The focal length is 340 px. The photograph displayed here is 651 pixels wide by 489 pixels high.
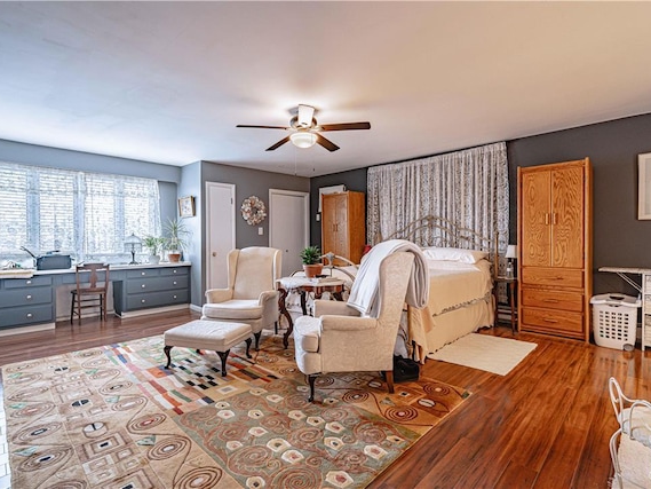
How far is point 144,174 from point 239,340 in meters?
4.19

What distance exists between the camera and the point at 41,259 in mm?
4708

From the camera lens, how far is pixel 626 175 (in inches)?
154

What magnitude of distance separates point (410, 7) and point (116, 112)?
318cm

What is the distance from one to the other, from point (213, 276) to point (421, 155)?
4153 mm

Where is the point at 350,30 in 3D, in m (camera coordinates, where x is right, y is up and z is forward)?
(0.16, 1.39, 2.19)

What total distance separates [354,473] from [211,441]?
0.90 m

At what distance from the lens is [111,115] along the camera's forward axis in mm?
3655

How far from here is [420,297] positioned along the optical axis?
9.29 feet

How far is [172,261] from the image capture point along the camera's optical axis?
598 centimetres

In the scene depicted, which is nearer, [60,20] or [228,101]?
[60,20]

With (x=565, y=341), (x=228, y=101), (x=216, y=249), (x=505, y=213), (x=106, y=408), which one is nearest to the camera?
(x=106, y=408)

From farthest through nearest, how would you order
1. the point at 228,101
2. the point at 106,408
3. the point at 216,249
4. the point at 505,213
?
the point at 216,249, the point at 505,213, the point at 228,101, the point at 106,408

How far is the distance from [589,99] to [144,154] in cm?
588

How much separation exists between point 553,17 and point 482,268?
3067 millimetres

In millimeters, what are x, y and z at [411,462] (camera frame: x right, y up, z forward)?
(472, -1200, 1862)

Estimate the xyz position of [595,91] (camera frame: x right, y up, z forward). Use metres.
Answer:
(2.52, 1.43, 3.17)

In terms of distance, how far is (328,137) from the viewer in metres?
4.65

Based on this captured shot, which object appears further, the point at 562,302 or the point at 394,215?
the point at 394,215

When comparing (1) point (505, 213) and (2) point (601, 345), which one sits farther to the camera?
(1) point (505, 213)

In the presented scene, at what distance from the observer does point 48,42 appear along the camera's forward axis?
7.53 ft

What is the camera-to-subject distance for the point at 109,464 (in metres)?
1.85

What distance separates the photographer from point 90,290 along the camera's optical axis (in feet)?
16.3
